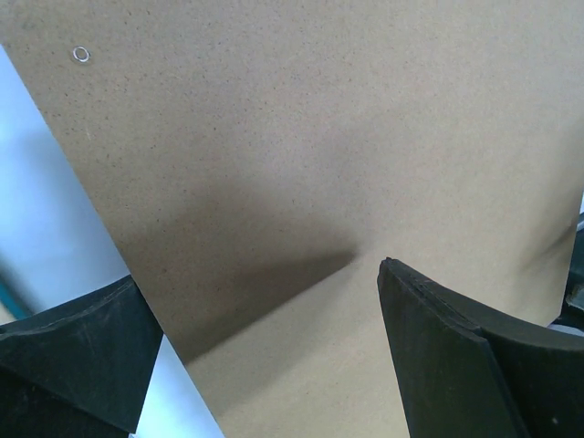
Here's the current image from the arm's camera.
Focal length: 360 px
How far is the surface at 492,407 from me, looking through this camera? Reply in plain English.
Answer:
In camera coordinates, the surface at 492,407 has a depth of 6.7cm.
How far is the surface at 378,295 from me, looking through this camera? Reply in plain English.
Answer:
In camera coordinates, the surface at 378,295 has a depth of 17.3cm.
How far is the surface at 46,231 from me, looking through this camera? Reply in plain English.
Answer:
In camera coordinates, the surface at 46,231 has a depth of 13.8cm.
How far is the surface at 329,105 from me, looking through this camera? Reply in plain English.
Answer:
In camera coordinates, the surface at 329,105 has a depth of 12.4cm.
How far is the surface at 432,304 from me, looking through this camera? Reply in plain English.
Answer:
In camera coordinates, the surface at 432,304 has a depth of 9.6cm.
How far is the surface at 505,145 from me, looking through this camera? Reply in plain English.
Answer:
In camera coordinates, the surface at 505,145 has a depth of 19.4cm.
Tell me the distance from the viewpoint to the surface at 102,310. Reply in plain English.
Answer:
The camera's distance to the surface at 102,310 comes out to 9.1cm.
